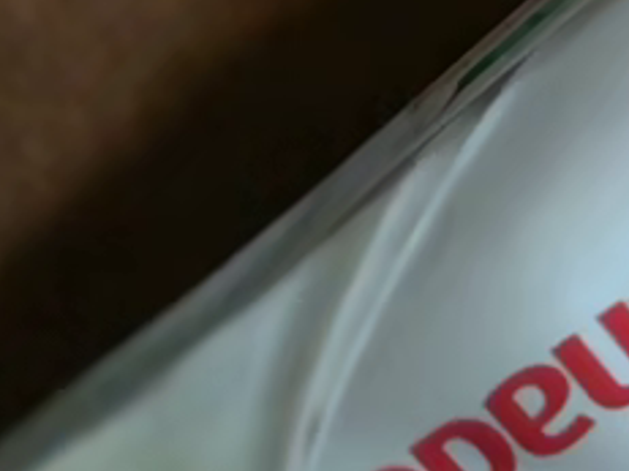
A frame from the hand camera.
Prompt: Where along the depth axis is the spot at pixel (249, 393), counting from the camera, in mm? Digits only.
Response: 88

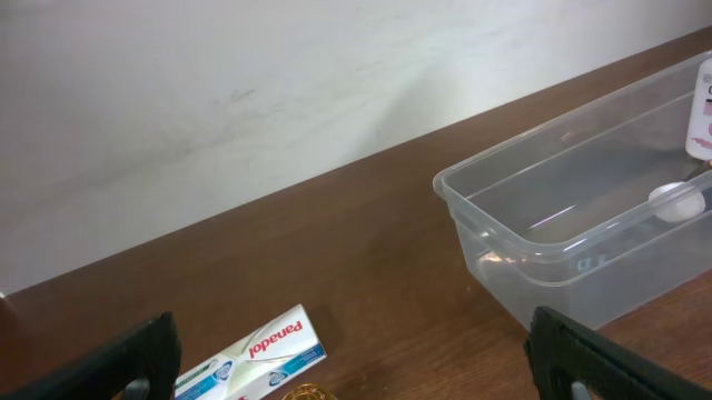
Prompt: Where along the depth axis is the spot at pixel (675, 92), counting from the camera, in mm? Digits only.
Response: 342

